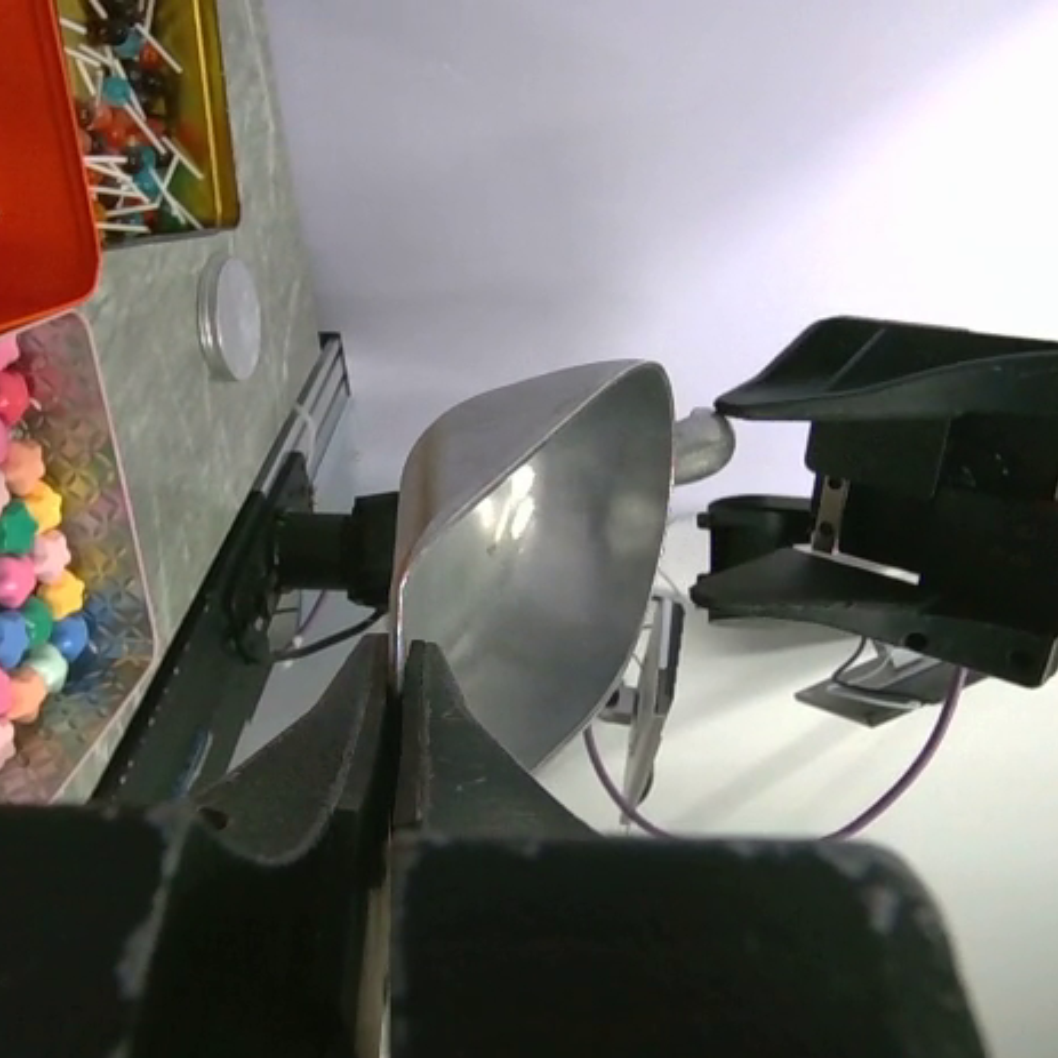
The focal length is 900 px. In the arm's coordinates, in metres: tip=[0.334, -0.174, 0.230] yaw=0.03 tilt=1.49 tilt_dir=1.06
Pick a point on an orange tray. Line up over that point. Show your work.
Orange tray: at (5, 97)
Where the gripper would land: left of the picture
Gap right in the picture ~ 0.124 m
Gap up in the picture ~ 0.212 m
Picture right, in the arm's axes = (cos(yaw), sin(yaw)) = (cos(0.03), sin(0.03)) = (1.000, 0.030)
Picture up, in the arm's axes = (-sin(yaw), cos(yaw)) = (-0.030, 1.000)
Move = gap right * picture right + gap up * picture up = 0.124 * (1.000, 0.030) + 0.212 * (-0.030, 1.000) = (0.118, 0.216) m
Goal = tip + move = (0.334, -0.174) + (0.118, 0.216) = (0.452, 0.042) m
Distance to move = sqrt(0.118**2 + 0.216**2) = 0.246 m
Lined up before the move (within 0.02 m)? 0.246 >= 0.02, so no
